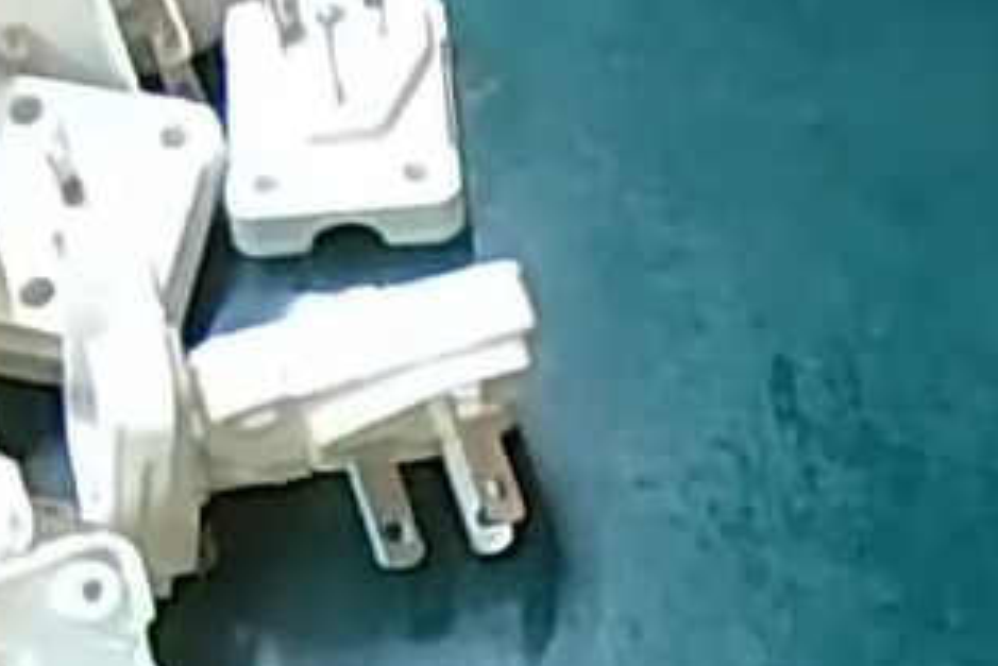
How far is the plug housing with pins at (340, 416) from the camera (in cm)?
31.0
